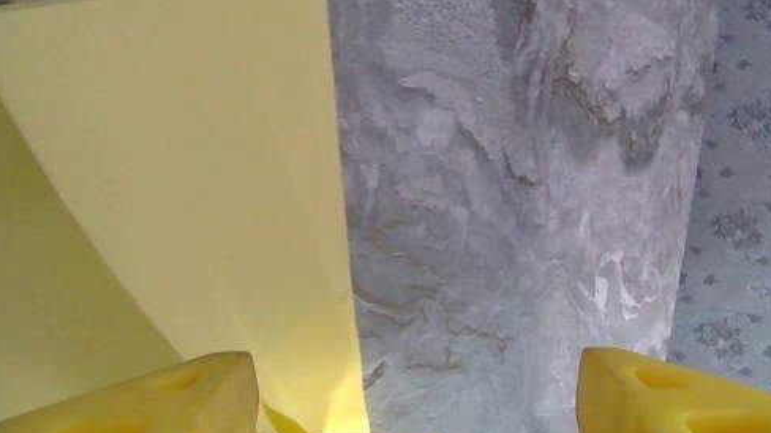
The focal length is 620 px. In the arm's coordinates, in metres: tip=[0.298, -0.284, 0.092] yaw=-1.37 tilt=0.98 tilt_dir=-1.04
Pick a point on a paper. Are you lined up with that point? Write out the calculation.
Paper: at (122, 165)
Spot straight below the gripper: (140, 277)
Gap right in the picture ~ -0.002 m
Gap up in the picture ~ 0.026 m
Picture right, in the arm's axes = (cos(yaw), sin(yaw)) = (cos(-1.37), sin(-1.37)) = (0.199, -0.980)
Picture up, in the arm's axes = (-sin(yaw), cos(yaw)) = (0.980, 0.199)
Move = gap right * picture right + gap up * picture up = -0.002 * (0.199, -0.980) + 0.026 * (0.980, 0.199) = (0.025, 0.007) m
Target = tip + move = (0.298, -0.284) + (0.025, 0.007) = (0.323, -0.277) m
Distance to move = sqrt(0.025**2 + 0.007**2) = 0.026 m
Lined up (within 0.02 m)? 0.026 >= 0.02, so no
